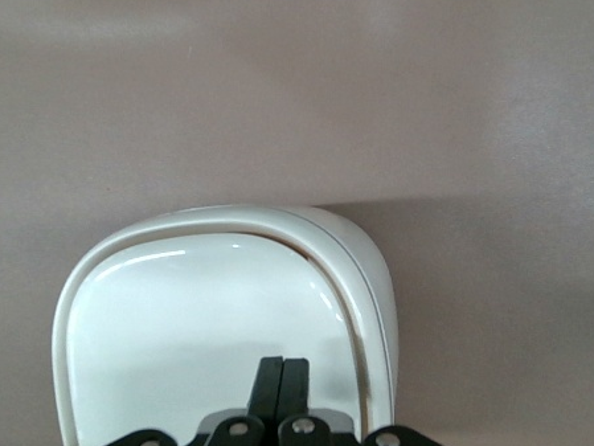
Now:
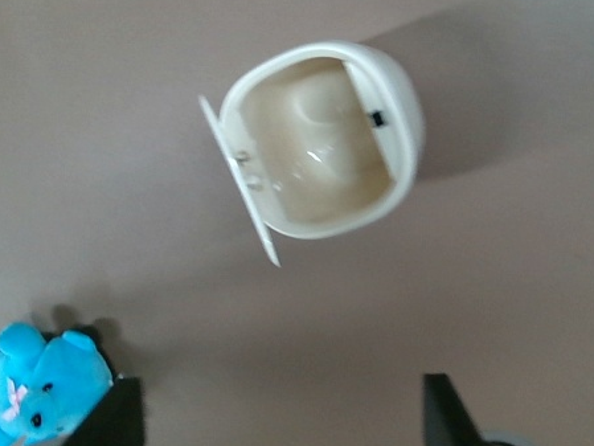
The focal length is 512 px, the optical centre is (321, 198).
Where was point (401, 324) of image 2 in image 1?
out of view
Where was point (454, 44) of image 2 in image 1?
[462, 245]
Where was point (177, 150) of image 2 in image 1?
[29, 273]
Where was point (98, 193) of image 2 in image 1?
out of view
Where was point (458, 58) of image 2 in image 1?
[464, 266]
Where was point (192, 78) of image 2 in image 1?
[81, 181]
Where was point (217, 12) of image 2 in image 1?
[144, 104]
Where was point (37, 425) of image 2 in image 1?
out of view
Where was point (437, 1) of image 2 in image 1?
[452, 181]
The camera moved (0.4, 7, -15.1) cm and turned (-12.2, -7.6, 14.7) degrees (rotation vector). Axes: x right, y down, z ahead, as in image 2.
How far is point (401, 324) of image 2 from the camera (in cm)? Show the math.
In image 1: out of view, so can't triangulate
Estimated depth ≈ 52.5 cm
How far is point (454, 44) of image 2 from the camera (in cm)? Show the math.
In image 1: (462, 245)
Lens distortion: small
With the camera's turn undone = (462, 245) rotated by (12.2, 7.6, -14.7) degrees = (533, 87)
Shift in x = 533 − 454 = 79 px
Pixels from centre = 533 − 321 = 212 px
Depth = (focal length × move right − pixels from centre × move ahead) ÷ shift = (512 × 0.4 − 212 × (-15.1)) ÷ 79 = (204.8 − (-3201.2)) ÷ 79 = 3406 ÷ 79 = 43.1 cm
